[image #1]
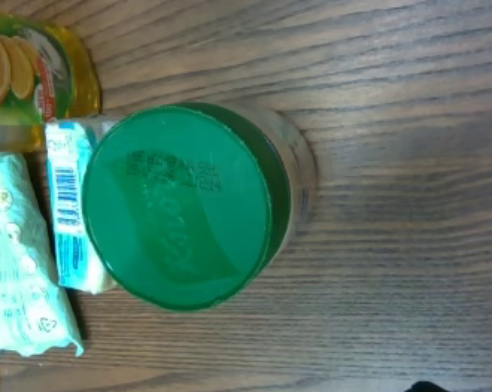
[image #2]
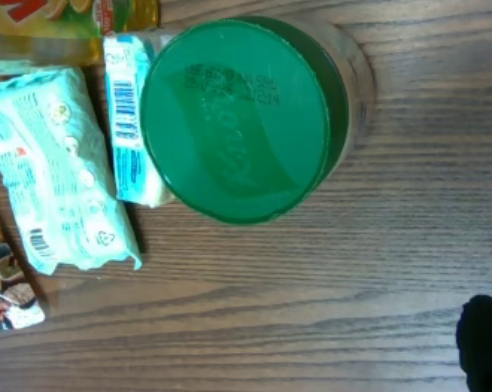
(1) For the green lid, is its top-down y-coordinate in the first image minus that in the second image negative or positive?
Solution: Positive
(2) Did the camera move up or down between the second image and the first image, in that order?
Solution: Up
